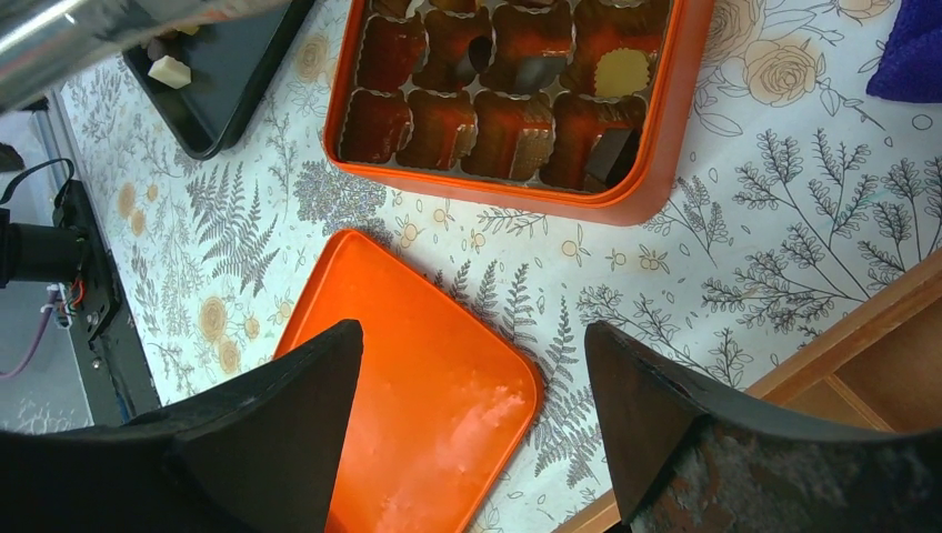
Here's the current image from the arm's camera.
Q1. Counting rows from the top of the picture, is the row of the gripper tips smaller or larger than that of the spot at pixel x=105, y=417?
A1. smaller

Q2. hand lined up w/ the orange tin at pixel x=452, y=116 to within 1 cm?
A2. no

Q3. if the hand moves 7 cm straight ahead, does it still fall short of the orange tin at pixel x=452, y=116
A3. yes

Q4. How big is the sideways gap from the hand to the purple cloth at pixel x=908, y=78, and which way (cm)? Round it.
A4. 16 to the right

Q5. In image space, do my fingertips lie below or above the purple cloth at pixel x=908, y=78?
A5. below

